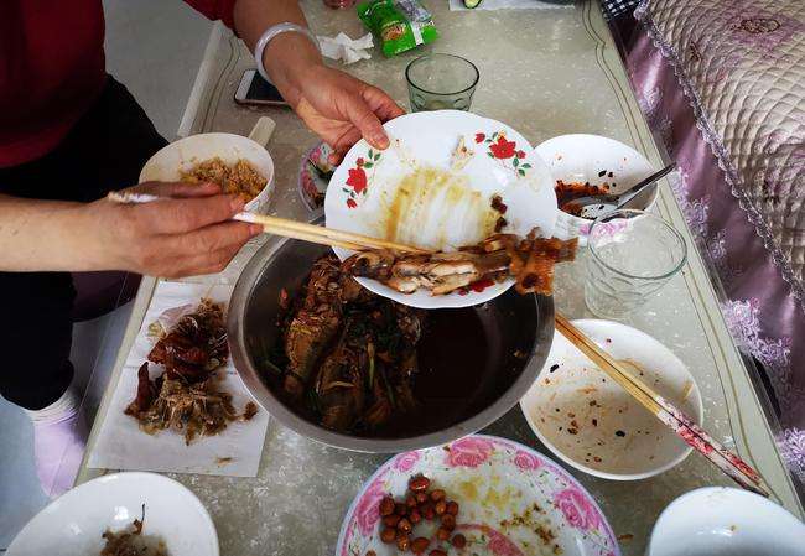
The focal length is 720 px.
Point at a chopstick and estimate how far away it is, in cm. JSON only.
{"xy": [292, 228], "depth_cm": 52.3}
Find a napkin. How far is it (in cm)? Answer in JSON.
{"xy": [170, 442], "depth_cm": 57.9}
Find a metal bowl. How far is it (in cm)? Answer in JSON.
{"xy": [498, 321], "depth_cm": 60.5}
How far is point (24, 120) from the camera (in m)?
0.727
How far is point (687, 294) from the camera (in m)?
0.680
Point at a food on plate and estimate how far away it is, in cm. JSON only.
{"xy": [469, 265], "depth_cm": 53.2}
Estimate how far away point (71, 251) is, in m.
0.517
